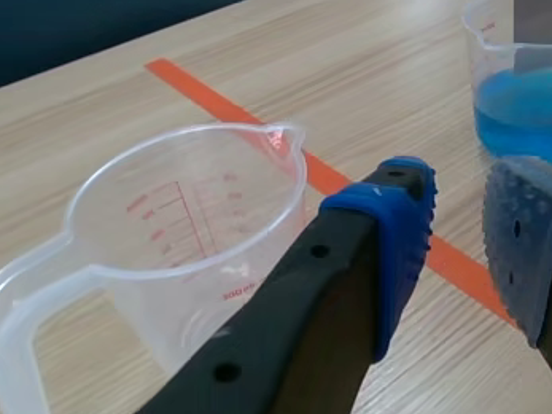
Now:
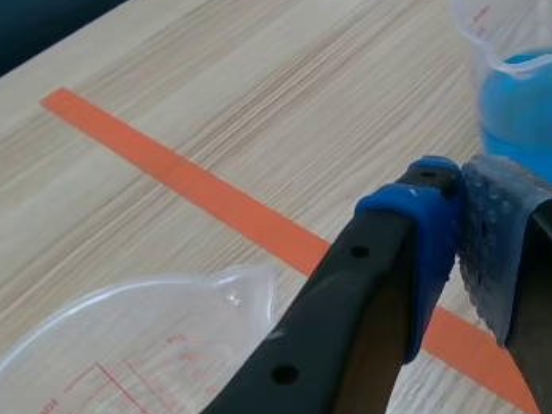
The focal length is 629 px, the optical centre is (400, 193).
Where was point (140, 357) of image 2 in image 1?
[207, 181]
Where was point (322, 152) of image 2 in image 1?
[354, 122]
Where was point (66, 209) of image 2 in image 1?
[153, 134]
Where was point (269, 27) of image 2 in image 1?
[332, 38]
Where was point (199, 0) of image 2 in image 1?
[281, 14]
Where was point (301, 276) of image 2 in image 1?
[321, 194]
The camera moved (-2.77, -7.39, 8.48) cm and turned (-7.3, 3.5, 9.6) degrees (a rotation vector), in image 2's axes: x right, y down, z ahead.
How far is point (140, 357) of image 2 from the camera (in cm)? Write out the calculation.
Match in image 1: (207, 181)
Lens distortion: small
With the camera's turn undone = (207, 181) rotated by (7.3, -3.5, -9.6) degrees = (157, 136)
Shift in y = 136 - 357 = -221 px
Pixels from centre = 136 - 193 = -57 px
Depth = (focal length × move down - pixels from centre × move ahead) / shift = (629 × (-7.39) - (-57) × 8.48) / (-221) = (-4648.31 - (-483.36)) / (-221) = -4164.95 / (-221) = 18.8 cm
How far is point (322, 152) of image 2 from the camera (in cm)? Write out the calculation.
Match in image 1: (354, 122)
Lens distortion: small
With the camera's turn undone = (354, 122) rotated by (7.3, -3.5, -9.6) degrees = (295, 51)
Shift in y = 51 - 152 = -101 px
Pixels from centre = 51 - 193 = -142 px
Depth = (focal length × move down - pixels from centre × move ahead) / shift = (629 × (-7.39) - (-142) × 8.48) / (-101) = (-4648.31 - (-1204.16)) / (-101) = -3444.15 / (-101) = 34.1 cm
